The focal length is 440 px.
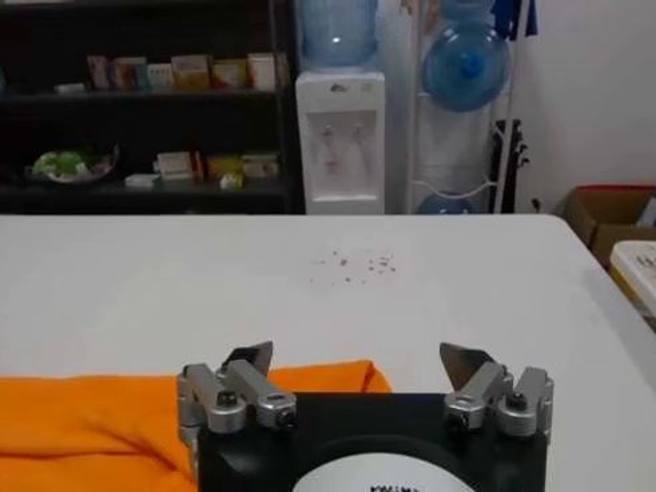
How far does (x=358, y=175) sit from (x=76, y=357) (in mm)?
1265

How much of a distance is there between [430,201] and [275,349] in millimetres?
1450

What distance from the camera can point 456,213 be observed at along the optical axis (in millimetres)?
1726

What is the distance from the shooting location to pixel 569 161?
1865mm

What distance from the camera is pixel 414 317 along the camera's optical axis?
0.490 metres

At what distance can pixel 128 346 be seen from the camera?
0.476 metres

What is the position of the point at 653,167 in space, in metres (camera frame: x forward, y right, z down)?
(1.837, 1.400, -0.335)

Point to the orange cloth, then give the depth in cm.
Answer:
[64,423], 38.3 cm

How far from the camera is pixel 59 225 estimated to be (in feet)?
2.490

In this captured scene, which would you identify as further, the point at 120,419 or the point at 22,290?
the point at 22,290

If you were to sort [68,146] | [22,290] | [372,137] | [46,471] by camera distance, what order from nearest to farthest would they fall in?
1. [46,471]
2. [22,290]
3. [372,137]
4. [68,146]

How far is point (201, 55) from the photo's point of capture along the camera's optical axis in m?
1.766

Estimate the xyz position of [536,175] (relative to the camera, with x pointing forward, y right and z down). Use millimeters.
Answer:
(1912, 923, -310)

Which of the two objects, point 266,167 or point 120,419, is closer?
point 120,419

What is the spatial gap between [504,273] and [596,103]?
159.4 centimetres

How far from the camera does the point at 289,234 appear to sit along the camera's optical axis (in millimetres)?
681

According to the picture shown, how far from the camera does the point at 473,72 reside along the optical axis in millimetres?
1281

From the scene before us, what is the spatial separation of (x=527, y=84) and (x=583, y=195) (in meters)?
0.541
